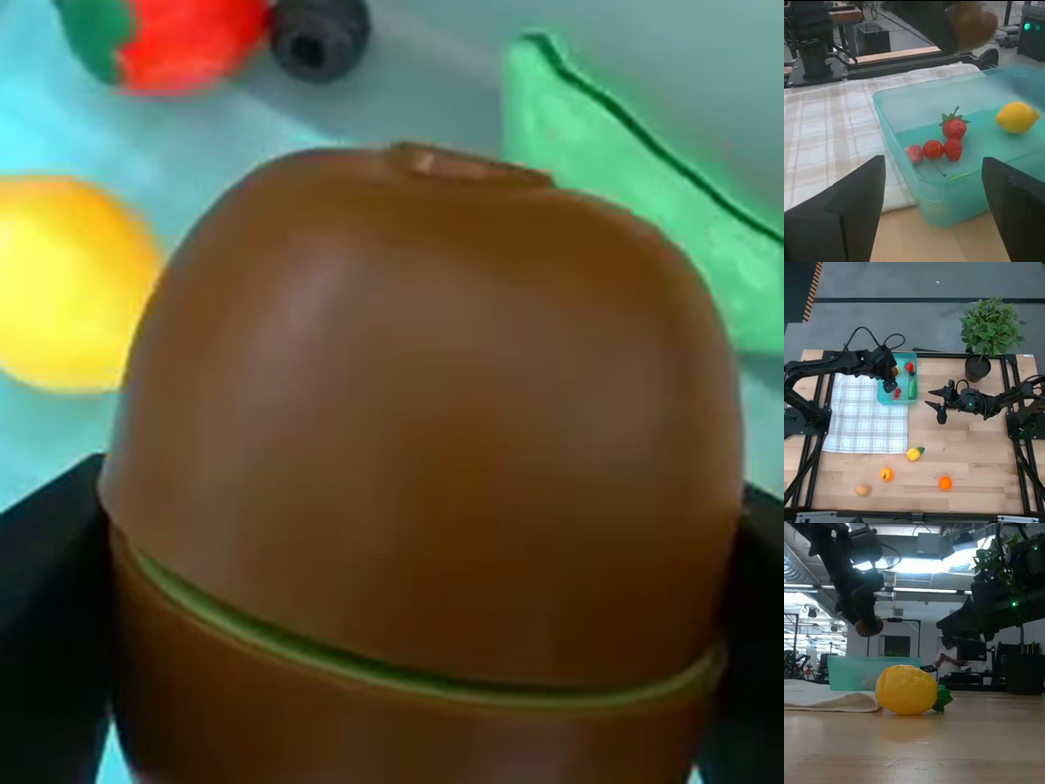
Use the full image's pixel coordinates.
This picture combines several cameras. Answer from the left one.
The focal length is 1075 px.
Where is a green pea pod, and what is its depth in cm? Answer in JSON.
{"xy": [686, 210], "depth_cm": 21.8}
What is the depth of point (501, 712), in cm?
6.6
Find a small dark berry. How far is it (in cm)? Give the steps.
Location: (318, 27)
Opposite edges: (269, 29), (368, 29)
Apparent size = 368 - 269 = 99 px
True size ≈ 2.2 cm
Distance from the camera = focal length * true size / apparent size = 1075 * 2.2 / 99 = 23.9 cm
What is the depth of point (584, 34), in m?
0.23
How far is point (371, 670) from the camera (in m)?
0.07
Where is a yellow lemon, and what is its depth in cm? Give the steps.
Location: (41, 276)
Opposite edges: (53, 177), (53, 392)
Apparent size = 392 - 177 = 215 px
True size ≈ 4.4 cm
Distance from the camera = focal length * true size / apparent size = 1075 * 4.4 / 215 = 22.0 cm
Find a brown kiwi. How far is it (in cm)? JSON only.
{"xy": [418, 507], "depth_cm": 6.6}
